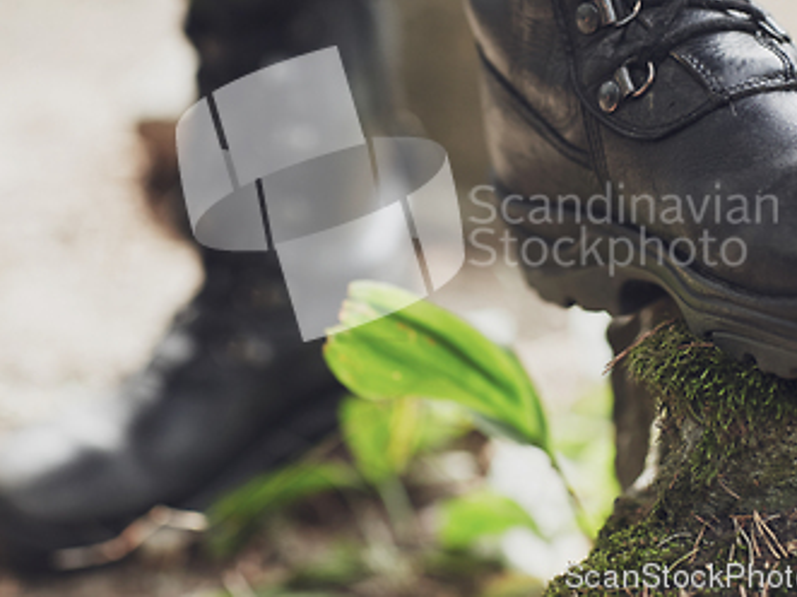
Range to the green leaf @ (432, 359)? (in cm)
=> 61.8 cm
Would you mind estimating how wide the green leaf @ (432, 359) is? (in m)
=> 0.045 m
